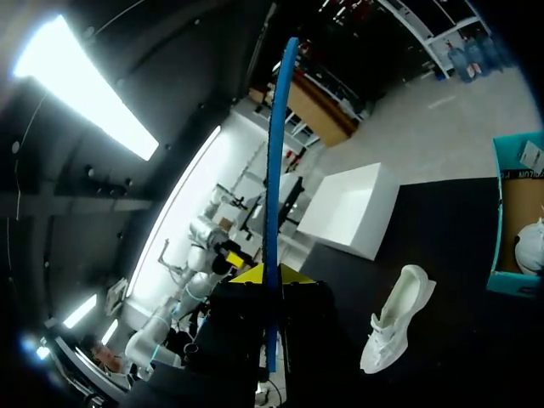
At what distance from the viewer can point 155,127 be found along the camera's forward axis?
2.895 metres

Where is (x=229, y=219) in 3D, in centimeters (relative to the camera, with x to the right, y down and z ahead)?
(-105.6, 48.4, 429.4)

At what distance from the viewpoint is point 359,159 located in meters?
2.356

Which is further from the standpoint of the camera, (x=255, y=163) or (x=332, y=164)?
(x=255, y=163)

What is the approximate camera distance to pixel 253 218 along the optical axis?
2480mm

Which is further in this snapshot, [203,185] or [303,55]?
[203,185]

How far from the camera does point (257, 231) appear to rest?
6.622 feet

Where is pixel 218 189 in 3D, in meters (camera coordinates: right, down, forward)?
(-0.518, -0.095, 1.664)

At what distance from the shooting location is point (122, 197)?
258.5cm

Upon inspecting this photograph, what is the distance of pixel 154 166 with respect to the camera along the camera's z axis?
3793 mm

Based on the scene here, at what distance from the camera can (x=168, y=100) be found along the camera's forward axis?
2.739 meters

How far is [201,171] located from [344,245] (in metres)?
4.519

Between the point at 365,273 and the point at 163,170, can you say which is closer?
the point at 365,273

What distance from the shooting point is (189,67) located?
249.2 cm

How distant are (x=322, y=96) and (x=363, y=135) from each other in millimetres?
1027

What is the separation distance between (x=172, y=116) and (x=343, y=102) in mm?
3579

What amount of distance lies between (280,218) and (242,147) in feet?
11.237

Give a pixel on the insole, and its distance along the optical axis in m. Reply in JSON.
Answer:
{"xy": [272, 170], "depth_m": 0.093}
